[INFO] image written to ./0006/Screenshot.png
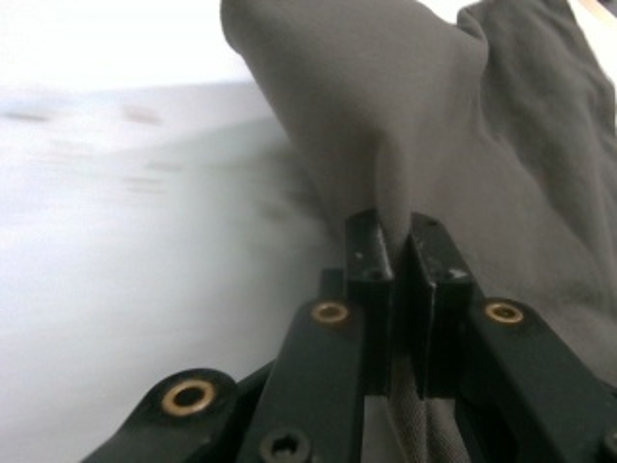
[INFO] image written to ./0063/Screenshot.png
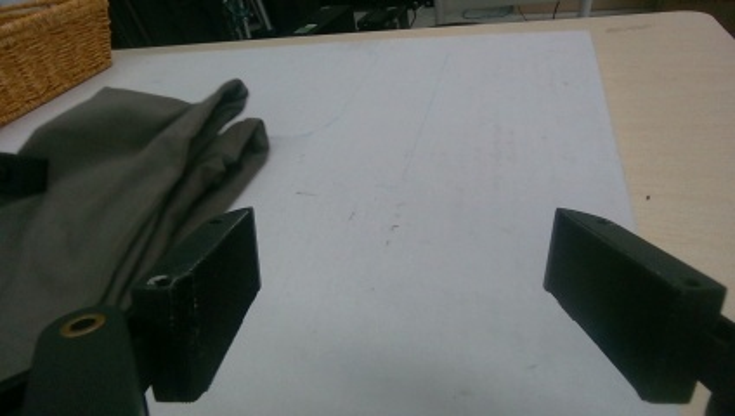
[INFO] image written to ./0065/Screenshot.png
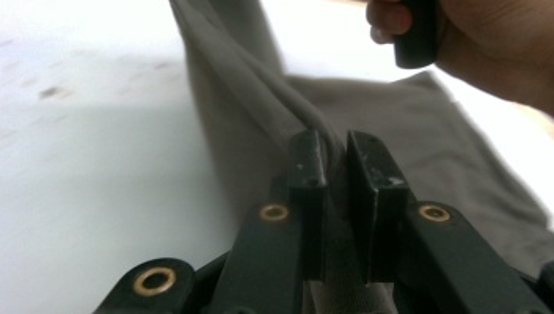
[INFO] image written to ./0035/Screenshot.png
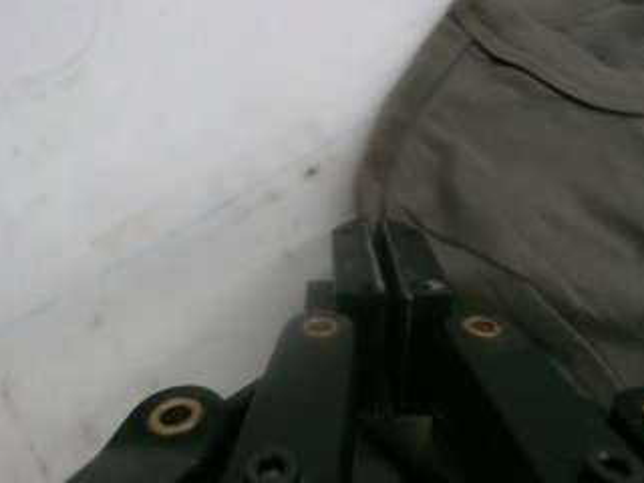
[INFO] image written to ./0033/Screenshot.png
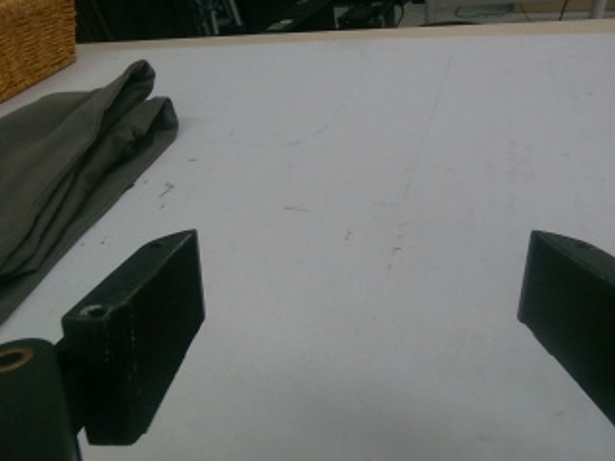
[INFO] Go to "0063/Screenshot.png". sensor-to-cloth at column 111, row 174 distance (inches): 10
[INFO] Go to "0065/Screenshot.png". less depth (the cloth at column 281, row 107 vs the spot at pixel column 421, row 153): cloth at column 281, row 107
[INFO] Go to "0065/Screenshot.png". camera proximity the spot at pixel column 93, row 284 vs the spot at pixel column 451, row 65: spot at pixel column 93, row 284
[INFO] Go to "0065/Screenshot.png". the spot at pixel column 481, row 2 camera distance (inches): 5
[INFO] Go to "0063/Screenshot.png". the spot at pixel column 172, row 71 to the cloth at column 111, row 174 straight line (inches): 11
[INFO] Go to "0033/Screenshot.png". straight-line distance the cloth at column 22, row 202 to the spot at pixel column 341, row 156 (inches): 8
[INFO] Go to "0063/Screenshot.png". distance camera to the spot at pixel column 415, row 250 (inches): 8
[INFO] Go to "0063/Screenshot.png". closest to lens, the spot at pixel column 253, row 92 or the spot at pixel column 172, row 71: spot at pixel column 253, row 92
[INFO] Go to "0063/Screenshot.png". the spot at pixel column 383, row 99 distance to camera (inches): 13
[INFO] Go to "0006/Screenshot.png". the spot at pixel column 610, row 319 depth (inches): 6
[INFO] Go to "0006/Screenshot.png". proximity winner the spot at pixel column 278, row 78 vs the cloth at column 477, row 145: spot at pixel column 278, row 78
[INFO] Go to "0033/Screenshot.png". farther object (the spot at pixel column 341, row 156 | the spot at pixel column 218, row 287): spot at pixel column 341, row 156
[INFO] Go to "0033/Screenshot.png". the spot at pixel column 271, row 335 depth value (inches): 7
